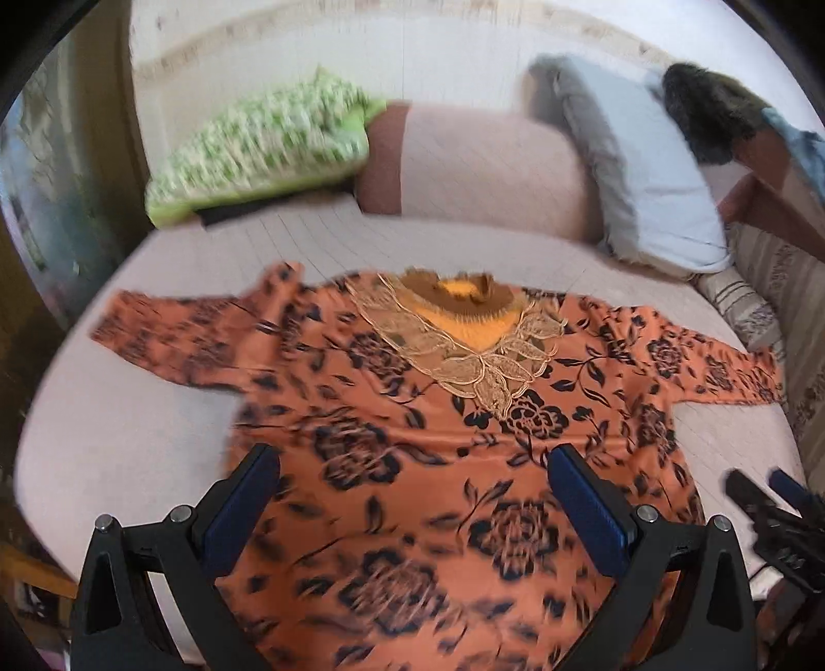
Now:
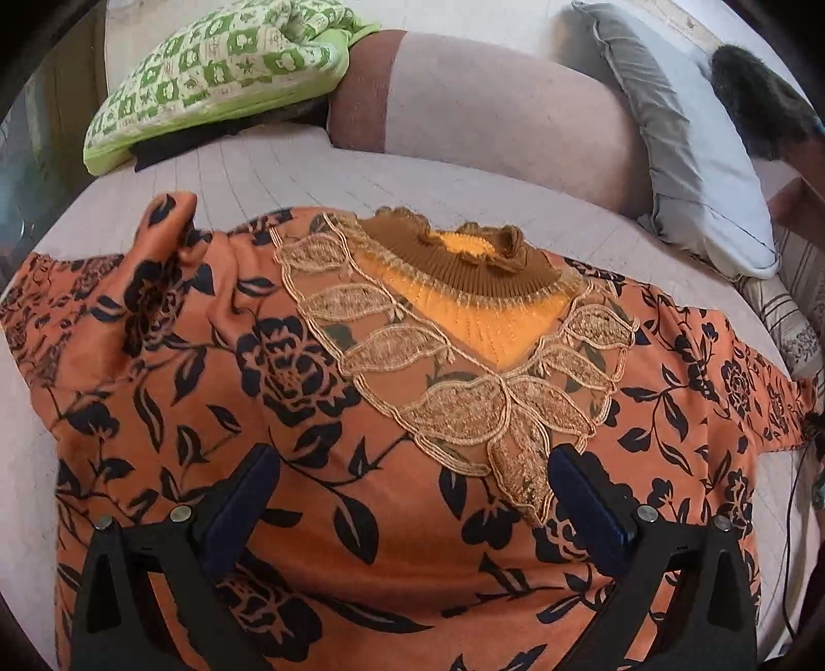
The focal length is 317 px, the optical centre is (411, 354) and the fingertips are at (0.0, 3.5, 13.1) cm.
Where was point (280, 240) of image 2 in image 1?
[354, 291]
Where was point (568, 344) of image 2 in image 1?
[520, 337]
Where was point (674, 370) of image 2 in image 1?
[597, 347]
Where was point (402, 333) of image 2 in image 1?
[428, 337]
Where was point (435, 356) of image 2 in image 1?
[446, 347]
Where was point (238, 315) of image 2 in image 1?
[342, 331]
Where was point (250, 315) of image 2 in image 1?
[349, 331]
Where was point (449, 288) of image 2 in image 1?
[451, 313]
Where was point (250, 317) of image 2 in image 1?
[349, 332]
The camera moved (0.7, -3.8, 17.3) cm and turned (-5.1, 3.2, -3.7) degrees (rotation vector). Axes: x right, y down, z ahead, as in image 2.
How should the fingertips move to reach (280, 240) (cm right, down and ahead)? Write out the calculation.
In image 1: (354, 291)
Lens distortion: too large to triangulate
Depth ~ 19.9 cm
Right of the camera ~ -9.2 cm
Down from the camera ~ -8.0 cm
From the fingertips = (right, down, depth) - fingertips = (-9.2, -8.0, 19.9) - (0.0, 3.5, 13.1) = (-9.2, -11.5, 6.8) cm
Would the fingertips close on that exact spot? no
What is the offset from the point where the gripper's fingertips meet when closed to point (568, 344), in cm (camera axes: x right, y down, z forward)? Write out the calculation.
In image 1: (520, 337)
Lens distortion: too large to triangulate
Depth ~ 18.8 cm
Right of the camera ~ 10.2 cm
Down from the camera ~ -0.7 cm
From the fingertips = (right, down, depth) - fingertips = (10.2, -0.7, 18.8) - (0.0, 3.5, 13.1) = (10.2, -4.2, 5.7) cm
Would the fingertips close on that exact spot? no
